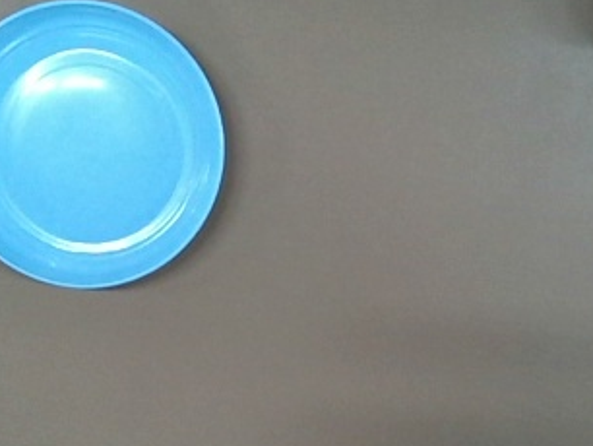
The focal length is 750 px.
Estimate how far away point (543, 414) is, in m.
0.58
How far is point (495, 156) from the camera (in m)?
0.55
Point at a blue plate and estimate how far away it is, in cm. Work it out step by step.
Location: (80, 119)
Edge pixels: (81, 0), (81, 287)
Span in the image = 287 - 0 = 287 px
Physical span ≈ 20.1 cm
Distance from the camera = focal length · physical span / span in the image = 750 · 20.1 / 287 = 52.5 cm
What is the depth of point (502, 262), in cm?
56.0
